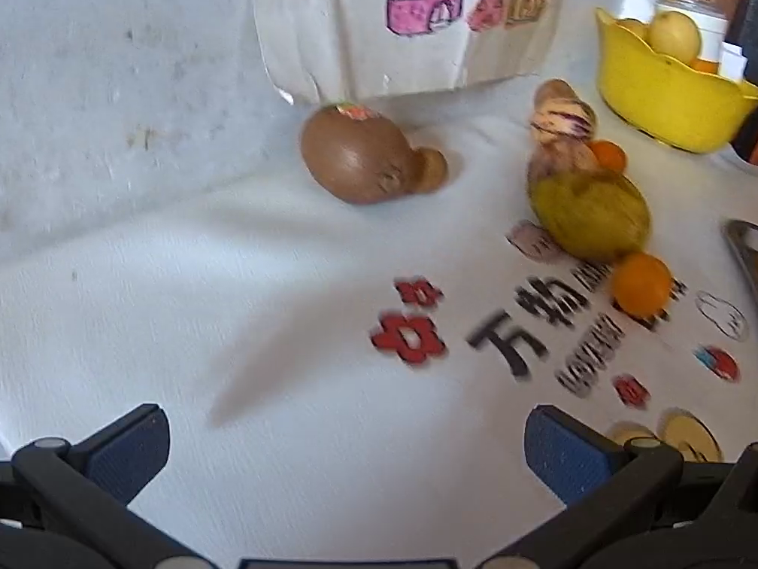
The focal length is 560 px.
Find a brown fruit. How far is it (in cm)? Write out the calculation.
Location: (351, 147)
Edges: (326, 189), (393, 122)
Apparent span = sqrt((393 - 326)^2 + (189 - 122)^2) = 95 px
Actual span: about 4.9 cm
Depth = focal length * actual span / apparent span = 560 * 4.9 / 95 = 28.9 cm
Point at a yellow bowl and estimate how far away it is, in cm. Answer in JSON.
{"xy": [694, 111], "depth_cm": 45.8}
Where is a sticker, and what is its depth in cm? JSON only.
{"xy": [715, 358], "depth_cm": 25.3}
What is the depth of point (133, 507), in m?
0.147
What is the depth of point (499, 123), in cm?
43.8
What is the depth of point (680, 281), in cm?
30.8
